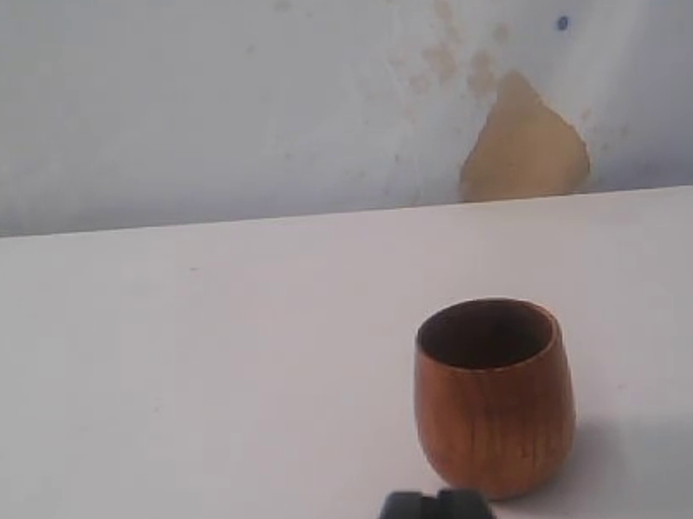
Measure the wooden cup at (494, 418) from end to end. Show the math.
True size ≈ 9.5 cm
Edges: (494, 299), (494, 499)
Size in pixels = 499 - 299 = 200 px
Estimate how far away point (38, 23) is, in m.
0.69
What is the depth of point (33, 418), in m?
0.51
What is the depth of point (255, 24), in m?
0.68
